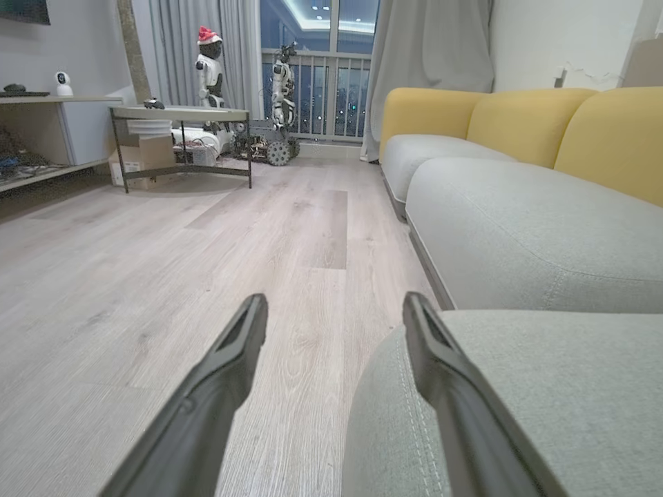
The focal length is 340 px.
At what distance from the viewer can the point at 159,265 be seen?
3.938 ft

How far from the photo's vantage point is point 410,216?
1.448m

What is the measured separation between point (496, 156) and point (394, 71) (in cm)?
196.8

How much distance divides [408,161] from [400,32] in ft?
6.880

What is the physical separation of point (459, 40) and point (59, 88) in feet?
9.835

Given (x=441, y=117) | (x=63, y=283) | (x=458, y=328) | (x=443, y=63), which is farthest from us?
(x=443, y=63)

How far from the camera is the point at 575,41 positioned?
73.18 inches

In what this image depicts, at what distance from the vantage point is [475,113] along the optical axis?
240.8cm

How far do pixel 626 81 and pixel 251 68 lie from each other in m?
2.879

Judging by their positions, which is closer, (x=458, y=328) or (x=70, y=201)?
(x=458, y=328)

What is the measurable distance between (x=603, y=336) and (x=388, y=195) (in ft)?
6.379

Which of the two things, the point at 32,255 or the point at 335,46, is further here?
the point at 335,46

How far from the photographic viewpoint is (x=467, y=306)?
2.471 feet

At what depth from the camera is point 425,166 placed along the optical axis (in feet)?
4.675

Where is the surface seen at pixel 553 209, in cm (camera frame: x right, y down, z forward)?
(47.7, -8.3, 73.7)

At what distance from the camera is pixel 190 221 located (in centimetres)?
162.4

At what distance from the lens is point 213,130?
3.090 meters

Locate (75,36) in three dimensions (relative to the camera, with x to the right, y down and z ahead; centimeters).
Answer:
(-159.9, -132.9, 210.6)

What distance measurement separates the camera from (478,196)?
89.2cm

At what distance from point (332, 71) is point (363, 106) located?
0.462m

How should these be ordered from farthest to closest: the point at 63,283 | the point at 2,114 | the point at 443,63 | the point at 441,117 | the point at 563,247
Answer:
the point at 443,63 > the point at 441,117 > the point at 2,114 > the point at 63,283 > the point at 563,247

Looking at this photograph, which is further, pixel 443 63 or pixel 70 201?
pixel 443 63

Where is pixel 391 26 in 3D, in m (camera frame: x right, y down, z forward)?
(0.534, -1.980, 3.059)
